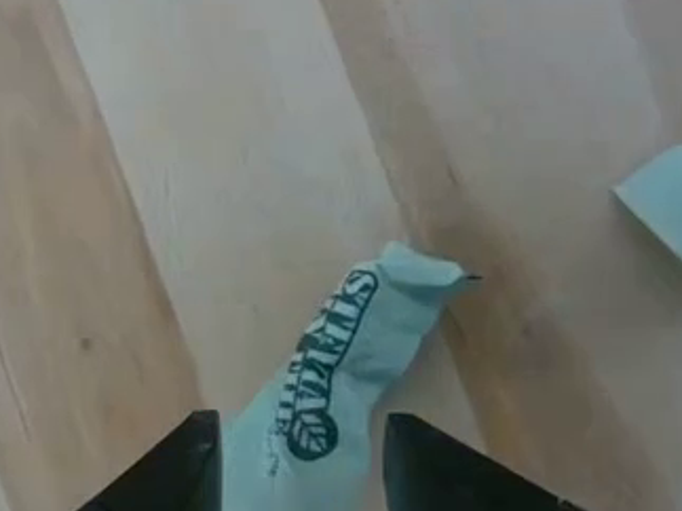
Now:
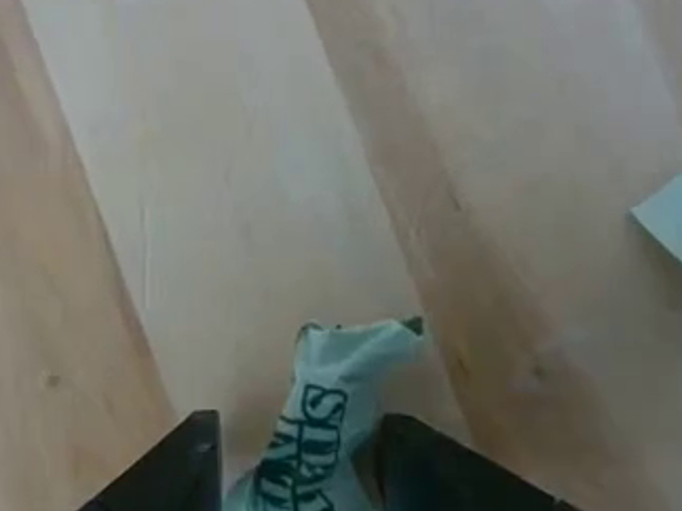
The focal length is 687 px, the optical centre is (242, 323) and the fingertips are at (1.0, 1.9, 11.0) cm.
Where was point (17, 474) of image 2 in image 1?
[53, 428]
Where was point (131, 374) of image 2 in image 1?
[158, 338]
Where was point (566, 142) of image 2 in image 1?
[554, 125]
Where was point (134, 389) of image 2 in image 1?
[160, 351]
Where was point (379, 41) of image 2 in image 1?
[384, 34]
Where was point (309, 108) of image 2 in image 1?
[319, 95]
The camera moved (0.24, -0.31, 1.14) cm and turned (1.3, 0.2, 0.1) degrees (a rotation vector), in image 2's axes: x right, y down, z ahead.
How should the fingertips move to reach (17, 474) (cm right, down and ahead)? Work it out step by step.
In image 1: (53, 428)
Lens distortion: small
Without the rotation = (53, 428) rotated by (-1.3, -0.2, -0.1) degrees = (50, 444)
Shift in x = 50 - 17 = 33 px
Pixels from centre = 50 - 242 = -192 px
Depth = (focal length × move right - pixels from centre × move ahead) / shift = (687 × 0.24 - (-192) × 1.14) / 33 = (164.88 - (-218.88)) / 33 = 383.76 / 33 = 11.6 cm
Right of the camera = (x - centre x) × depth / focal length = (17 - 242) × 11.6 / 687 = -3.8 cm
Down from the camera = (y - centre y) × depth / focal length = (474 - 323) × 11.6 / 687 = 2.5 cm
Offset = (right, down, depth) - fingertips = (-3.8, 2.5, 11.6) - (1.0, 1.9, 11.0) = (-4.8, 0.6, 0.6) cm
Would closing now pinch that exact spot? maybe
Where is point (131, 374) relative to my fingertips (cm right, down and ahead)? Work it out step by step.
In image 1: (158, 338)
Lens distortion: small
Without the rotation = (158, 338) rotated by (-1.3, -0.2, -0.1) degrees = (156, 354)
Shift in x = 156 - 131 = 25 px
Pixels from centre = 156 - 242 = -86 px
Depth = (focal length × move right - pixels from centre × move ahead) / shift = (687 × 0.24 - (-86) × 1.14) / 25 = (164.88 - (-98.04)) / 25 = 262.92 / 25 = 10.5 cm
Right of the camera = (x - centre x) × depth / focal length = (131 - 242) × 10.5 / 687 = -1.7 cm
Down from the camera = (y - centre y) × depth / focal length = (374 - 323) × 10.5 / 687 = 0.8 cm
Offset = (right, down, depth) - fingertips = (-1.7, 0.8, 10.5) - (1.0, 1.9, 11.0) = (-2.7, -1.1, -0.5) cm
Would closing now pinch that exact spot? maybe
